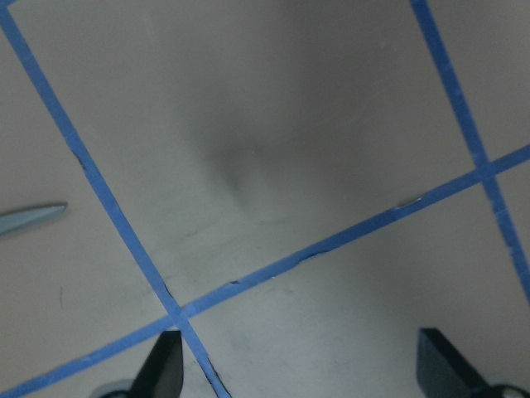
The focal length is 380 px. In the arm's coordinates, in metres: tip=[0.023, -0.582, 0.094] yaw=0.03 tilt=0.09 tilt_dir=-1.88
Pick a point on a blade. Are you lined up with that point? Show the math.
Blade: at (13, 221)
Spot straight below the gripper: (290, 261)
Offset right in the image ~ -0.180 m
Offset up in the image ~ 0.028 m
Image right, in the arm's axes = (cos(yaw), sin(yaw)) = (cos(0.03), sin(0.03)) = (1.000, 0.030)
Image up, in the arm's axes = (-sin(yaw), cos(yaw)) = (-0.030, 1.000)
Move = offset right * image right + offset up * image up = -0.180 * (1.000, 0.030) + 0.028 * (-0.030, 1.000) = (-0.181, 0.023) m
New position = tip + move = (0.023, -0.582) + (-0.181, 0.023) = (-0.158, -0.559) m
Distance to move = sqrt((-0.181)**2 + 0.023**2) = 0.182 m
Lined up (within 0.02 m)? 0.182 >= 0.02, so no
